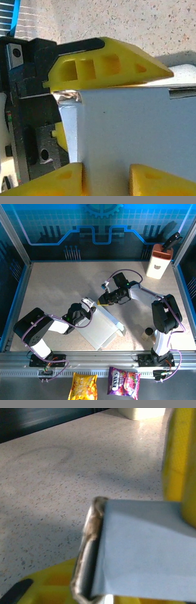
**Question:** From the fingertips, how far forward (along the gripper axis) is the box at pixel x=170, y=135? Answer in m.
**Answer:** Around 0.021 m

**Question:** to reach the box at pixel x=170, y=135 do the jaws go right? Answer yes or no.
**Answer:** Yes

